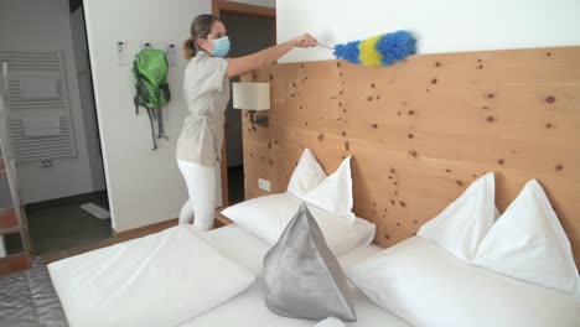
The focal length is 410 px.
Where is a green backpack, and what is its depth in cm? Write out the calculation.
Position in the image: (151, 87)
Edges: (149, 45), (156, 148)
Size in pixels = sqrt((156 - 149)^2 + (148 - 45)^2) = 103 px
Actual size: about 82.9 cm
Distance = focal length * actual size / size in pixels = 410 * 82.9 / 103 = 330.0 cm
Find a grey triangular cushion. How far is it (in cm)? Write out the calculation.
Position in the image: (305, 274)
Edges: (288, 224), (322, 318)
Size in pixels = sqrt((322 - 288)^2 + (318 - 224)^2) = 100 px
Actual size: about 38.2 cm
Distance = focal length * actual size / size in pixels = 410 * 38.2 / 100 = 156.6 cm
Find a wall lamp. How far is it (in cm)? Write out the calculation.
Position in the image: (253, 100)
Edges: (243, 82), (265, 126)
Size in pixels = sqrt((265 - 243)^2 + (126 - 82)^2) = 49 px
Actual size: about 32.1 cm
Distance = focal length * actual size / size in pixels = 410 * 32.1 / 49 = 268.6 cm
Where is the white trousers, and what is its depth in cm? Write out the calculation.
Position in the image: (201, 193)
Edges: (198, 164), (201, 229)
Size in pixels = sqrt((201 - 198)^2 + (229 - 164)^2) = 65 px
Actual size: about 40.8 cm
Distance = focal length * actual size / size in pixels = 410 * 40.8 / 65 = 257.4 cm
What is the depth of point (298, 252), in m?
1.572
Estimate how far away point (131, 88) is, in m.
3.303
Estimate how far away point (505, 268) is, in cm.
150.3
